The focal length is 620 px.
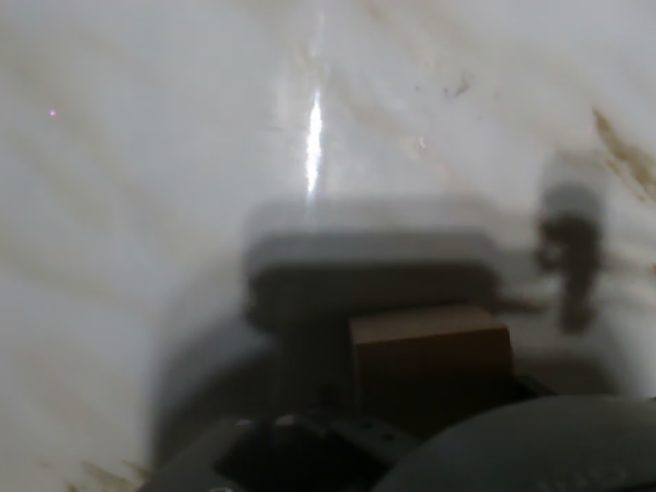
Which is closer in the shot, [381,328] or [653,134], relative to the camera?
[381,328]

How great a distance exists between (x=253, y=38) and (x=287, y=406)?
0.142 metres

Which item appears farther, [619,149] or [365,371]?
[619,149]

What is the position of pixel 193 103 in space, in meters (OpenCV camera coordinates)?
(-0.051, -0.054, 0.233)

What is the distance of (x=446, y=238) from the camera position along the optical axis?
241 mm

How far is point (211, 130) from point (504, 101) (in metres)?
0.113

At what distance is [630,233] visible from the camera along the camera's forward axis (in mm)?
244

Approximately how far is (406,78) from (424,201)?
0.155 ft

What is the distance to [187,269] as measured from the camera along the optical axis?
23.7 cm

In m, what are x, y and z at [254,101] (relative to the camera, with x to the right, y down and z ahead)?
(-0.028, -0.055, 0.234)

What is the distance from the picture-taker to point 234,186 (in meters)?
0.236

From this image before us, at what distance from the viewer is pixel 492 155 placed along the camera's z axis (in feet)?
0.786

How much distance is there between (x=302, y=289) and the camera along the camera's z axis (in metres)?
0.240

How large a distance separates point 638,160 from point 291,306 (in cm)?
14.6

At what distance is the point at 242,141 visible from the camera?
0.771ft

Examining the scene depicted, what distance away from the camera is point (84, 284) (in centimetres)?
23.6

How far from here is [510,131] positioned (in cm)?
23.9

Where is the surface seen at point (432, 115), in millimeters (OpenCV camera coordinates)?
(40, -50, 238)

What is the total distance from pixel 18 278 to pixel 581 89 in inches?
8.93

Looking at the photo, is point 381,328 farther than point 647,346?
No

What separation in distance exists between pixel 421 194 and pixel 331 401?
8.8cm
